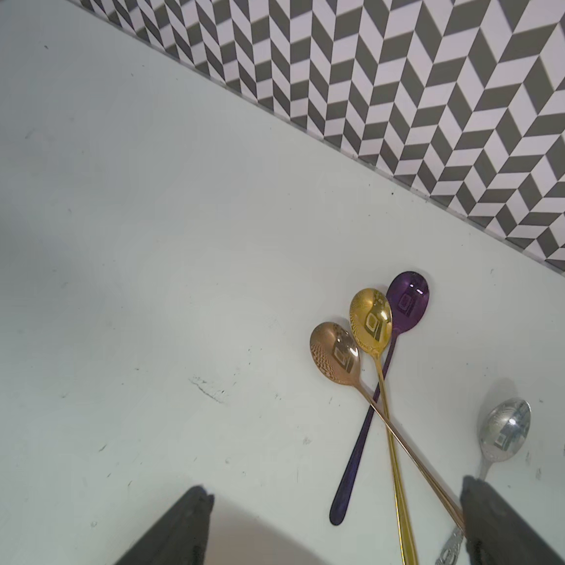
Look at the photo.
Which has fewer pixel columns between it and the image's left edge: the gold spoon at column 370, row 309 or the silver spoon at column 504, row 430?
the gold spoon
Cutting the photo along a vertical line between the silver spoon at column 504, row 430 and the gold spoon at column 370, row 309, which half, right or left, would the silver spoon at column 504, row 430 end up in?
right
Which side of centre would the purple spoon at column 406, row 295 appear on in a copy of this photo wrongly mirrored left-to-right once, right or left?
left
